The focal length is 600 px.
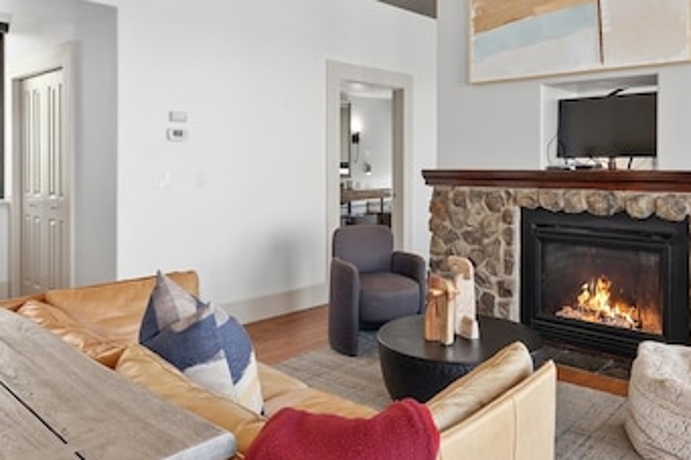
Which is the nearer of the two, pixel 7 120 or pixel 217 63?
pixel 217 63

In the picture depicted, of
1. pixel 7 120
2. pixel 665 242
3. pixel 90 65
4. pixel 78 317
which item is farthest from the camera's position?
pixel 7 120

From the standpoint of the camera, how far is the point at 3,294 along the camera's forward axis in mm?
5895

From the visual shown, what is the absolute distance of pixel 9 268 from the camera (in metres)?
5.96

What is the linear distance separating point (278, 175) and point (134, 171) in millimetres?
1304

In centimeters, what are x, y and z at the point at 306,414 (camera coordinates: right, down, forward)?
(-8, 38, 131)

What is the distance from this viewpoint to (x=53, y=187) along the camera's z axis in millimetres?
5078

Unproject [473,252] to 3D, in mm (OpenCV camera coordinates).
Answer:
(939, 149, 4364)

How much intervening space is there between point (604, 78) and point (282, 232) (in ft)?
9.59

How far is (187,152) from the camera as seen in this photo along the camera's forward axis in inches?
180

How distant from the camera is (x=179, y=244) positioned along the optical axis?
4.59 m

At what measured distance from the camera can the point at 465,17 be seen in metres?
4.20

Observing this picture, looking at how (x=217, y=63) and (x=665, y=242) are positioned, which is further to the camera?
(x=217, y=63)

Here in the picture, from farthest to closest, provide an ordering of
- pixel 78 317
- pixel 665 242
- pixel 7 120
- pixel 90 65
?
pixel 7 120
pixel 90 65
pixel 665 242
pixel 78 317

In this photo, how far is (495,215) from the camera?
4.20 meters

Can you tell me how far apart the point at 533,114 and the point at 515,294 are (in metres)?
1.26

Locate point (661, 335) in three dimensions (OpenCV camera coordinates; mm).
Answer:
(1919, 627, 3608)

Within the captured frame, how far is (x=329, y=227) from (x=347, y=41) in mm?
1795

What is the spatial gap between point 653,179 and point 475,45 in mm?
1510

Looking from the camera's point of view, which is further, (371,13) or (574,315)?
(371,13)

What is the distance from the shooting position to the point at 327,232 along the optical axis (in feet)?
18.7

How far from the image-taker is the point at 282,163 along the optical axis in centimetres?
525

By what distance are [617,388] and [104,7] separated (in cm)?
408
